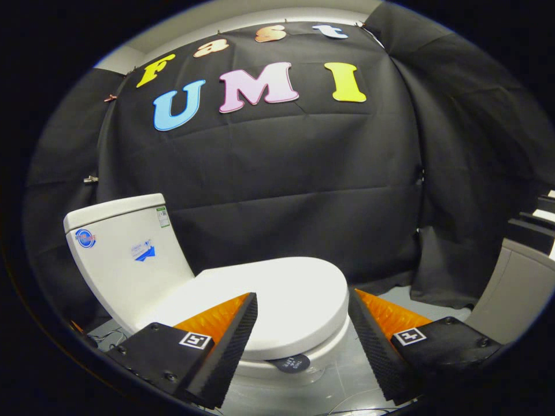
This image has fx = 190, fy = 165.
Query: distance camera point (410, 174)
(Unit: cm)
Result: 71
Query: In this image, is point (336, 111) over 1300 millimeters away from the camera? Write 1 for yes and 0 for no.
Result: 0
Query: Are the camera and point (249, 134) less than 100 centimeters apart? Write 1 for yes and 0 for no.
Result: 1
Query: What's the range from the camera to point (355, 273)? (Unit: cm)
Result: 80
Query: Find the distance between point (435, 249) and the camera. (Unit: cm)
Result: 65
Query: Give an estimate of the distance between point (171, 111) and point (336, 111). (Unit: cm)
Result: 83
